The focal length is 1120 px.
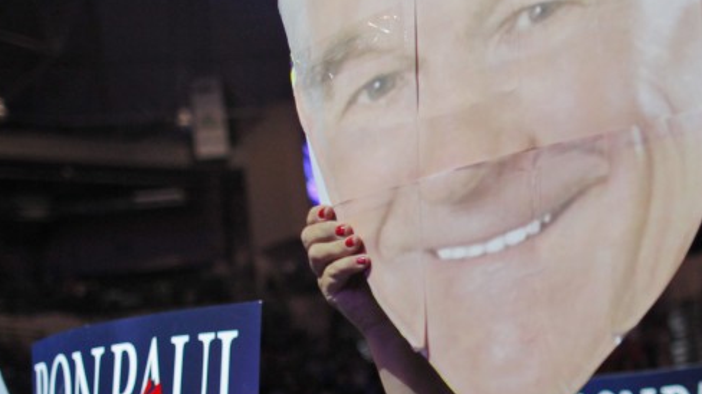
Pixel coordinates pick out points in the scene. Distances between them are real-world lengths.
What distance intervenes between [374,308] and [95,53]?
53.2 ft

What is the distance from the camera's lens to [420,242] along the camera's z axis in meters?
1.89

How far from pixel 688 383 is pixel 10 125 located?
18.3 meters

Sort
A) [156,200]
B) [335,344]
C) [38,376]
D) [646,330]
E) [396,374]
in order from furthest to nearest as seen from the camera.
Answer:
1. [156,200]
2. [335,344]
3. [646,330]
4. [38,376]
5. [396,374]

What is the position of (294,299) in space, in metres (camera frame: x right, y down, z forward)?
(-0.91, 1.72, 19.06)

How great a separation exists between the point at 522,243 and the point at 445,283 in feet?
0.50

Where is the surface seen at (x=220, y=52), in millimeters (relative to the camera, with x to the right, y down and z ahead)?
(-1720, -1954, 15624)

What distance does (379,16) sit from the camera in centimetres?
200

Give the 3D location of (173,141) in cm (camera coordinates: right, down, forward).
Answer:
(-309, -98, 2065)

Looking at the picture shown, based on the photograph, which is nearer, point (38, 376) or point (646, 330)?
point (38, 376)

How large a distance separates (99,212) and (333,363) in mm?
7672

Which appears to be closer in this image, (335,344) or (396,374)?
(396,374)

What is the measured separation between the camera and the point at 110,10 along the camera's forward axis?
1661 cm

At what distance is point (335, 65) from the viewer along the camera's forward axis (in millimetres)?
2051

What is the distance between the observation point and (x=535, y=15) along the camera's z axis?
1.81m

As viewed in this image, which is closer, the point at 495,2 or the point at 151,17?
the point at 495,2

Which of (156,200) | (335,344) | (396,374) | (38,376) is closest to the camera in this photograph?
(396,374)

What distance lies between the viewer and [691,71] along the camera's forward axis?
5.54ft

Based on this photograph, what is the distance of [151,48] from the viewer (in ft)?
54.9

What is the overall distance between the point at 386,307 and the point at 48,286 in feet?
61.3

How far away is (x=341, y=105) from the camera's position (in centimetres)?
204

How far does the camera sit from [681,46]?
1700mm

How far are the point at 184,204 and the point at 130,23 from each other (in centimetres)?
568
